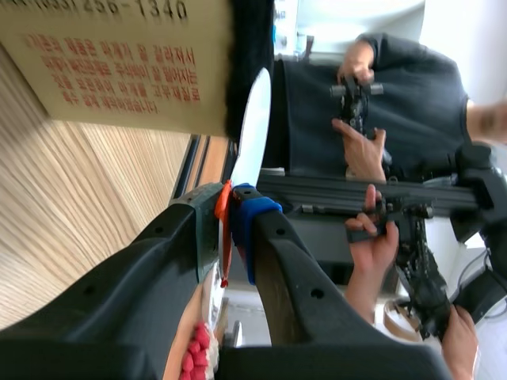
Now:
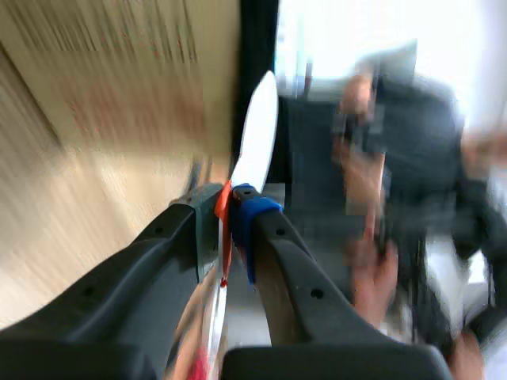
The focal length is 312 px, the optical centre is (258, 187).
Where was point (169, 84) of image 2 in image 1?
[156, 46]
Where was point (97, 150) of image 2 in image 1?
[86, 122]
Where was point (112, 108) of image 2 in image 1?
[99, 74]
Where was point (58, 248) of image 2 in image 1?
[50, 222]
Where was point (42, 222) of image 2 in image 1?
[31, 194]
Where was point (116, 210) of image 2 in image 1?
[109, 184]
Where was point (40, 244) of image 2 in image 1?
[30, 217]
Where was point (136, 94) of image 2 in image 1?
[123, 58]
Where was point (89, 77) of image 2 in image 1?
[72, 40]
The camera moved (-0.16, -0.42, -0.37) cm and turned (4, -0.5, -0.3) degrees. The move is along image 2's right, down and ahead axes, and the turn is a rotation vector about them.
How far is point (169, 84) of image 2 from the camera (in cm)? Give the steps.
Match in image 1: (156, 46)
Lens distortion: small
Corrected for the turn = (156, 46) rotated by (-4, 0.5, 0.3) degrees = (163, 71)
Shift in y = 71 - 84 = -13 px
Pixels from centre = 71 - 187 = -116 px
Depth = (focal length * move down - pixels from centre * move ahead) / shift = (312 * (-0.42) - (-116) * (-0.37)) / (-13) = (-131.04 - 42.92) / (-13) = -173.96 / (-13) = 13.4 cm
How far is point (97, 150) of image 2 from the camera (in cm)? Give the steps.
Match in image 1: (86, 122)
Lens distortion: small
Corrected for the turn = (86, 122) rotated by (-4, 0.5, 0.3) degrees = (92, 144)
Shift in y = 144 - 150 = -6 px, too small to triangulate
Depth by eye: about 17.2 cm
